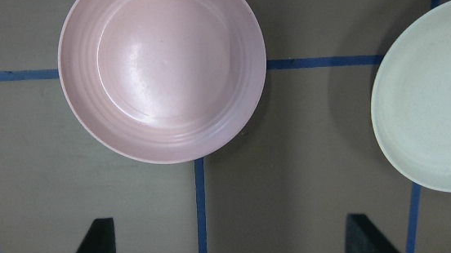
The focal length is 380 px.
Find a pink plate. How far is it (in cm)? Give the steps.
Position in the image: (162, 60)
Endpoints: (58, 60), (265, 60)
Span in pixels = 265 − 58 = 207 px
True span ≈ 20.6 cm
Depth = focal length × true span ÷ span in pixels = 380 × 20.6 ÷ 207 = 37.8 cm
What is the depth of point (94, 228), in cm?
13.6
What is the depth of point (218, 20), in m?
0.370
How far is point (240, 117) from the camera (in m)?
0.392
